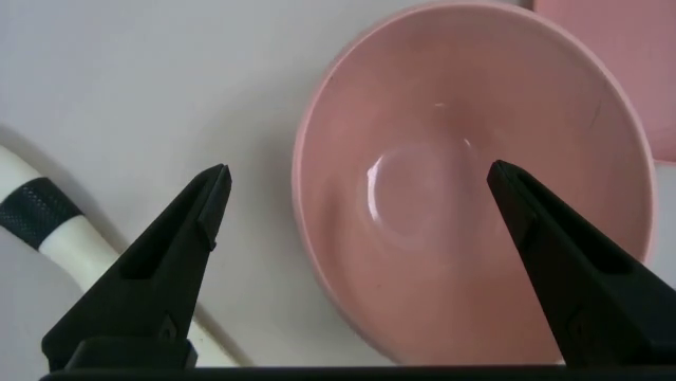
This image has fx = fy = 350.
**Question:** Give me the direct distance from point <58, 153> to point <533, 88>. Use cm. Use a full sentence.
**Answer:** The straight-line distance between point <58, 153> and point <533, 88> is 25.4 cm.

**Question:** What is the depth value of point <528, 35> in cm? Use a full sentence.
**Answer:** The range from the camera to point <528, 35> is 15.6 cm.

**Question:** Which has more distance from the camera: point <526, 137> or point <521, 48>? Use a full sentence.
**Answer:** Looking at point <521, 48> and point <526, 137>, the one further back is point <526, 137>.

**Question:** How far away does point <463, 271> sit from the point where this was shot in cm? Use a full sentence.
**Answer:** From the viewpoint of this photo, point <463, 271> is 19.1 cm away.

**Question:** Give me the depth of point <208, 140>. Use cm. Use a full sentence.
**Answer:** The scene depth at point <208, 140> is 20.1 cm.

